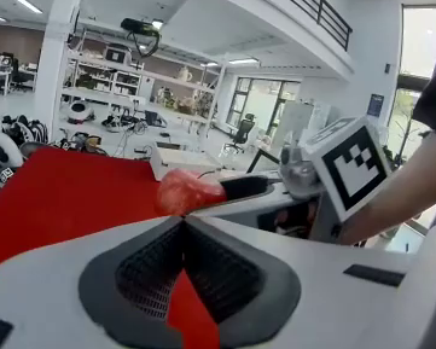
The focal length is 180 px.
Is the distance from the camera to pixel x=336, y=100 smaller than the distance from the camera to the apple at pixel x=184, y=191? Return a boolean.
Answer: false
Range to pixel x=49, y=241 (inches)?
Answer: That's 10.1 inches.
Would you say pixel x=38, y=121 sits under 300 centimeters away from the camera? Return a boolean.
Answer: true
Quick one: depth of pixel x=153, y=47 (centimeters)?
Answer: I'd say 158.4 centimeters.
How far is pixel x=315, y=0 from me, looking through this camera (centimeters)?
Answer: 245.0 centimeters.
